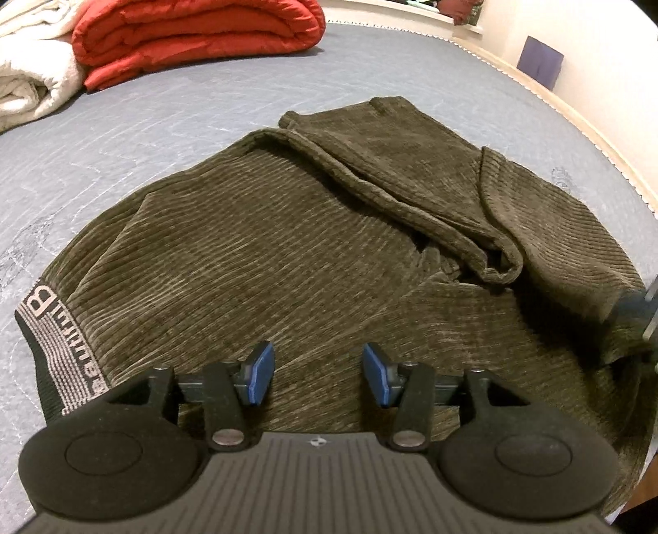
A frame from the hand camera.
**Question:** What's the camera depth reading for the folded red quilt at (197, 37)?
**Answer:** 47.5 centimeters

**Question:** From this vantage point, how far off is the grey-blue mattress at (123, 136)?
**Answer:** 34.0 centimeters

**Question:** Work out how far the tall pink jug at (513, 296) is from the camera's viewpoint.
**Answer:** no tall pink jug visible

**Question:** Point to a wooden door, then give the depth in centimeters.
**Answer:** can't see any wooden door

